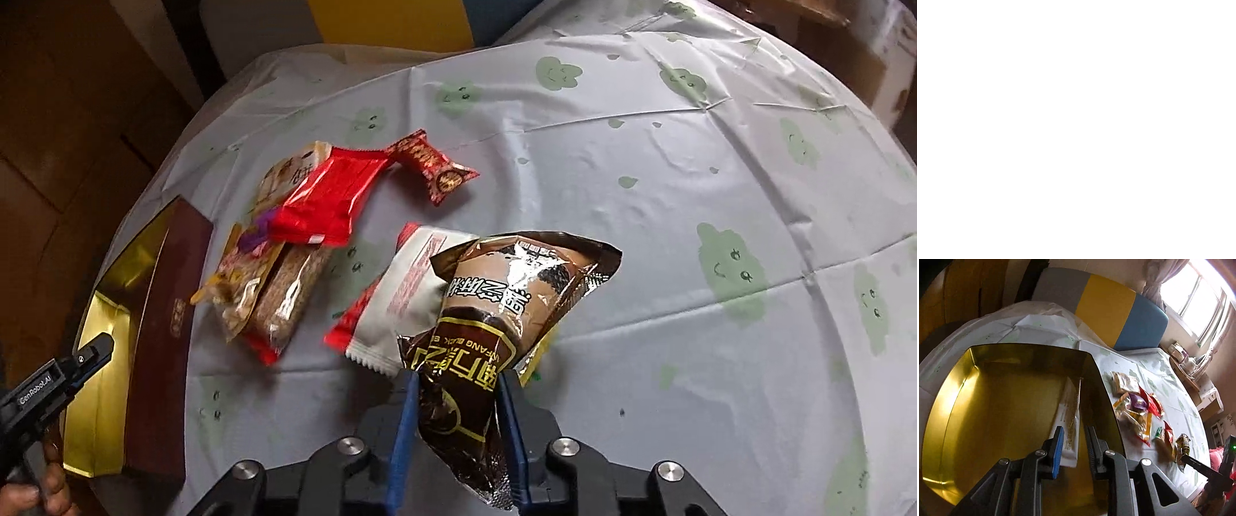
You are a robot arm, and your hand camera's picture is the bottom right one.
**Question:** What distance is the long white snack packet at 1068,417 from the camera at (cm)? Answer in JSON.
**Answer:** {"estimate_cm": 18.7}

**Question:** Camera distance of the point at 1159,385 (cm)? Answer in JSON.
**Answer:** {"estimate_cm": 41.2}

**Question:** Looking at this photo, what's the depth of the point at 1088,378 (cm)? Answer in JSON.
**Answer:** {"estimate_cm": 24.2}

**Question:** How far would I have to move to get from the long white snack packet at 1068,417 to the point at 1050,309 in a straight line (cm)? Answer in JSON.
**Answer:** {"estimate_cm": 73.0}

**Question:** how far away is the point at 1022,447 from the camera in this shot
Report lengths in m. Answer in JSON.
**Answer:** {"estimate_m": 0.153}

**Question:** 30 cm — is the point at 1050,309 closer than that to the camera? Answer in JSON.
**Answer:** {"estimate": false}

